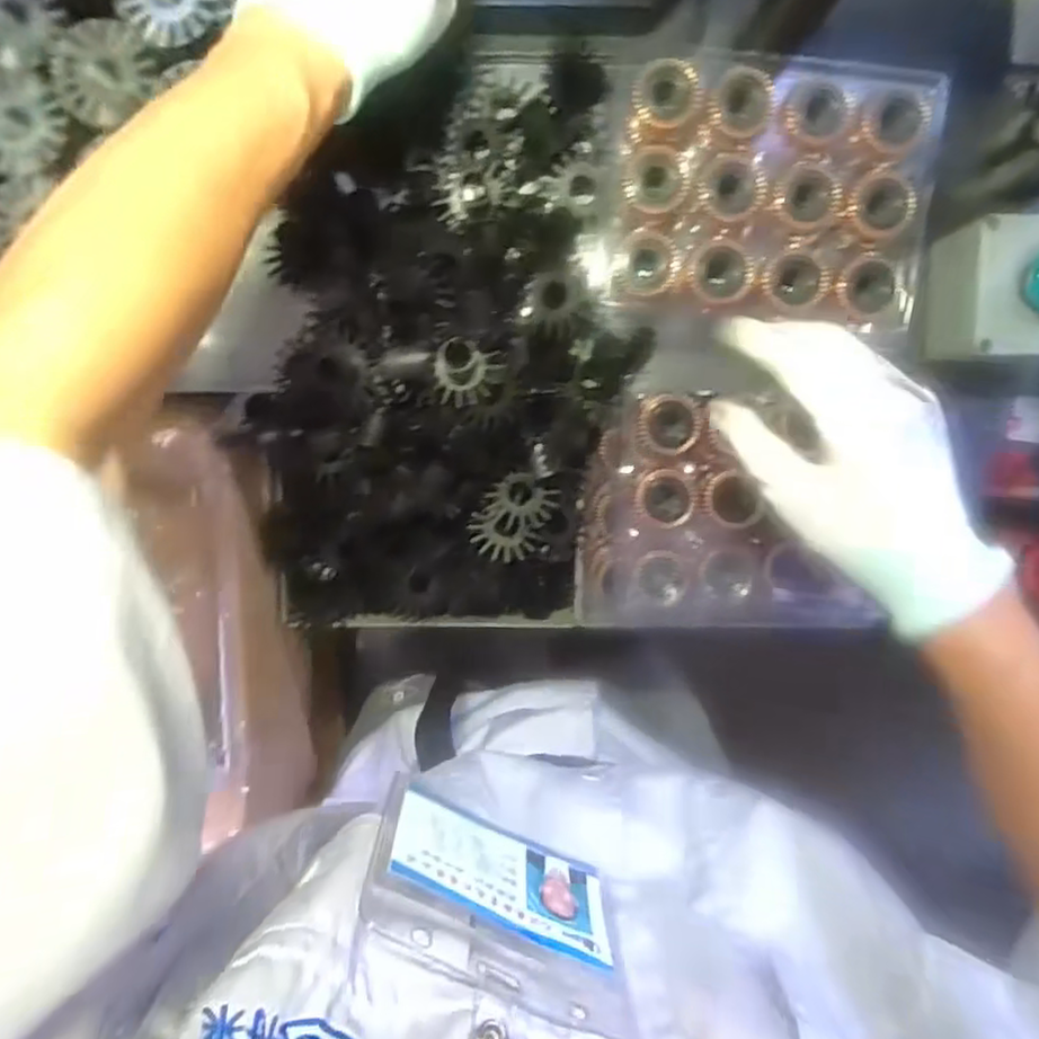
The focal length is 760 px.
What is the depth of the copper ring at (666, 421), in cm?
47.0
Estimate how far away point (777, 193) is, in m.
0.43
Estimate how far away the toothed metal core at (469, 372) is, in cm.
44.4
